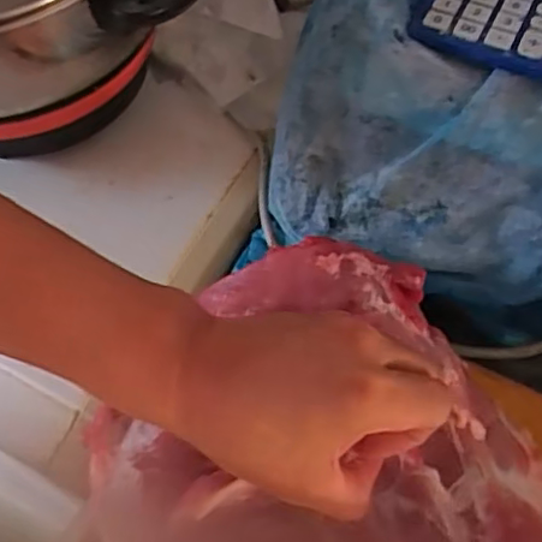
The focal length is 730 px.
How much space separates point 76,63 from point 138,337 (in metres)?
0.305

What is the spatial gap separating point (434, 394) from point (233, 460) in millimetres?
99

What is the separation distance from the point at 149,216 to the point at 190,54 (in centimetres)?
16.3

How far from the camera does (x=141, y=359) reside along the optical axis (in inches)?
12.84

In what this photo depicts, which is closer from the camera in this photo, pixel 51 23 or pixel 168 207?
pixel 51 23

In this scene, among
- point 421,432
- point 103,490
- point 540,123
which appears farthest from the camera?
point 540,123

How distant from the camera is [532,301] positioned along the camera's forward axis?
1.591 feet

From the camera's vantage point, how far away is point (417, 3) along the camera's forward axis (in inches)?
19.67

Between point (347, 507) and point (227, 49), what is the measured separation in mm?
428

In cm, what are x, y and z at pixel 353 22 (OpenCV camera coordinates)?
(5.7, -17.0, 48.9)

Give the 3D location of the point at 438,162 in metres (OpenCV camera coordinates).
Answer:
(0.114, -0.074, 0.494)

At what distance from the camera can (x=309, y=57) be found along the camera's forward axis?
51.6 cm

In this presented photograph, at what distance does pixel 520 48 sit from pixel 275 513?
329 millimetres

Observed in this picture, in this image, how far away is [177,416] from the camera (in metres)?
0.332

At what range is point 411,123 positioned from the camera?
0.495 m

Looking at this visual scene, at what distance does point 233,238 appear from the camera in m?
0.586

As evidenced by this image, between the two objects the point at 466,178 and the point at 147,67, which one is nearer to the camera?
the point at 466,178

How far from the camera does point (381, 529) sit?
0.394 metres

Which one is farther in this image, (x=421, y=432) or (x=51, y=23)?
(x=51, y=23)

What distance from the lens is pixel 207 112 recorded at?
632 millimetres

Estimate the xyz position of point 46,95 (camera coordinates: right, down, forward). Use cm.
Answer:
(-16.2, -12.6, 51.9)

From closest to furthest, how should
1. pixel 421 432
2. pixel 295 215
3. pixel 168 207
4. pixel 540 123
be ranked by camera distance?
pixel 421 432 < pixel 540 123 < pixel 295 215 < pixel 168 207

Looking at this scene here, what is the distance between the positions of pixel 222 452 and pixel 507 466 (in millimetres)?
174
